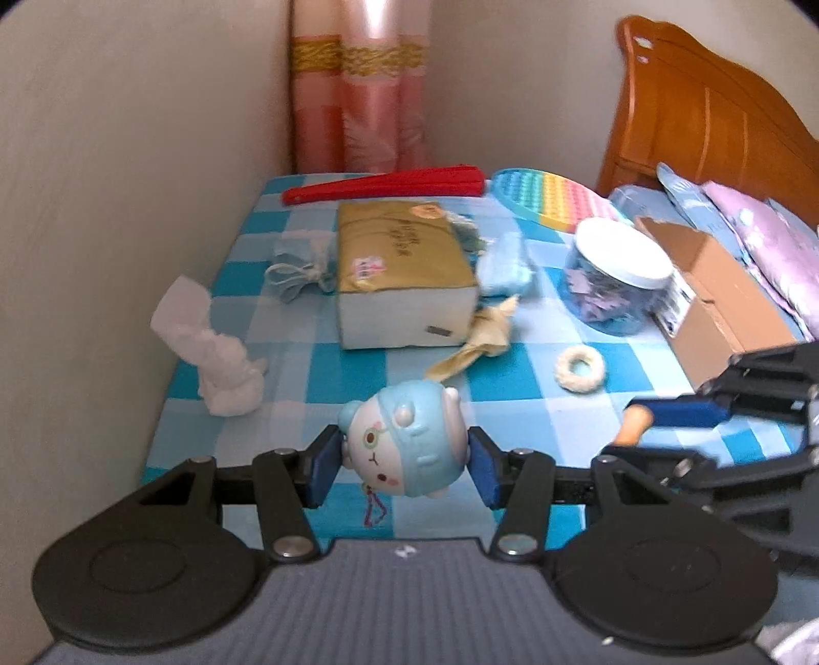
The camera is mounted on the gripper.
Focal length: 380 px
Grasp planning: width of the blue-and-white plush toy?
(a) 45 mm
(b) 18 mm
(c) 29 mm
a
Range to the knotted yellow cloth?
(a) 274 mm
(b) 558 mm
a
Give the depth of the blue-and-white plush toy relative to the camera.
(a) 125 mm
(b) 73 mm
(c) 42 mm
(d) 25 mm
a
Estimate the true distance between the knotted yellow cloth @ (490, 326) and the cream scrunchie @ (567, 379).
(a) 70 mm
(b) 129 mm
a
